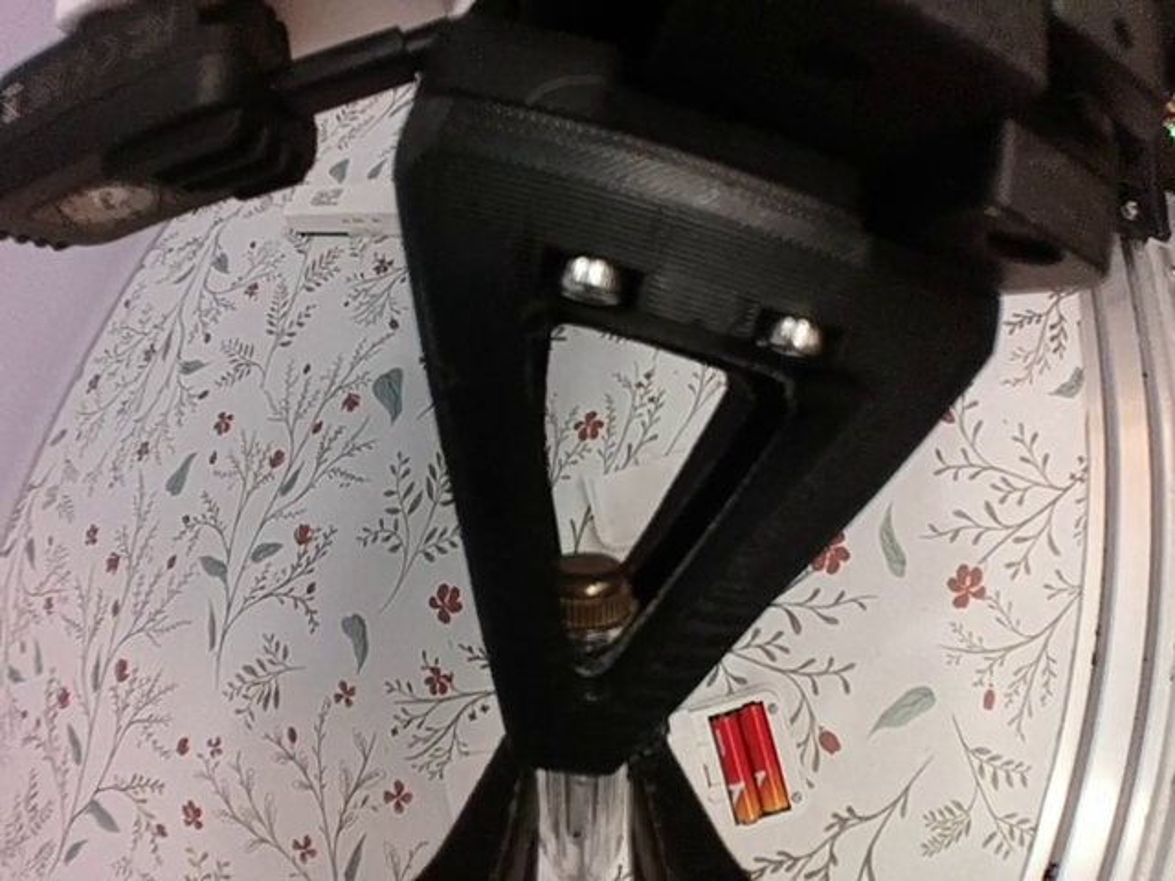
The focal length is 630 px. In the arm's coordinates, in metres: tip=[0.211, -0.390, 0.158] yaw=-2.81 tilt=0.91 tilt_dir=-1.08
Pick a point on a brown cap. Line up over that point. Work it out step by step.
Brown cap: pixel (597, 601)
Spot straight below the gripper: (662, 725)
Offset right in the image ≈ 0.006 m (as if seen from straight overhead; perspective puts the point's pixel left of the landing spot)
Offset up in the image ≈ 0.021 m
Image right, in the arm's axes = (cos(yaw), sin(yaw)) = (cos(-2.81), sin(-2.81)) = (-0.946, -0.326)
Image up, in the arm's axes = (-sin(yaw), cos(yaw)) = (0.326, -0.946)
Move = offset right · image right + offset up · image up = 0.006 · (-0.946, -0.326) + 0.021 · (0.326, -0.946) = (0.001, -0.022) m
Target = tip + move = (0.211, -0.390) + (0.001, -0.022) = (0.212, -0.412) m
Length of the move = √(0.001² + (-0.022)²) = 0.022 m
Lined up to begin with (within 0.02 m)? 0.022 ≥ 0.02, so no
